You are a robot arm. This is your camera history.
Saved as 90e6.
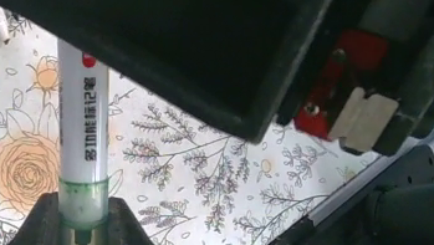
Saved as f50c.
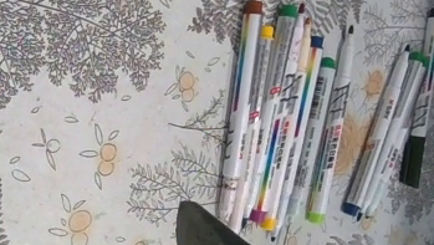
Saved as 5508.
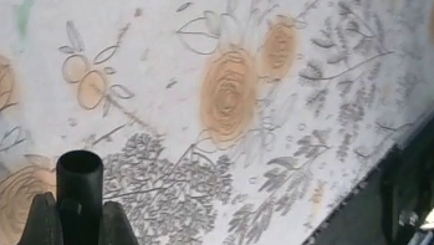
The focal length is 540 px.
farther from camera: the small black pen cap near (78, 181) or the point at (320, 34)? the point at (320, 34)
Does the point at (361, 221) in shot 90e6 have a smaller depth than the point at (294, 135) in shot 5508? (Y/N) N
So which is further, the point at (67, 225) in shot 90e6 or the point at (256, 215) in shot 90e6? the point at (256, 215) in shot 90e6
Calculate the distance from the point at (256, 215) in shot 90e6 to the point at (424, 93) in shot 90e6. 0.287 m
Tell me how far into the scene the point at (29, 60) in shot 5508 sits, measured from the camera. 0.147 m
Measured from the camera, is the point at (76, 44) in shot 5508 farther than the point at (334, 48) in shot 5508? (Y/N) N
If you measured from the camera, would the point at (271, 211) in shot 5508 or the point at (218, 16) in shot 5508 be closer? the point at (218, 16) in shot 5508
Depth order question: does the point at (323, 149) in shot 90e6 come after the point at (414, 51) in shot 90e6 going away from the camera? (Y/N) Y
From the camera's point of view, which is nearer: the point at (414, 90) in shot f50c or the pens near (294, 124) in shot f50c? the pens near (294, 124) in shot f50c
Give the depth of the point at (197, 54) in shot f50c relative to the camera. 0.295 m
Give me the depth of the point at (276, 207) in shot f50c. 0.345 m
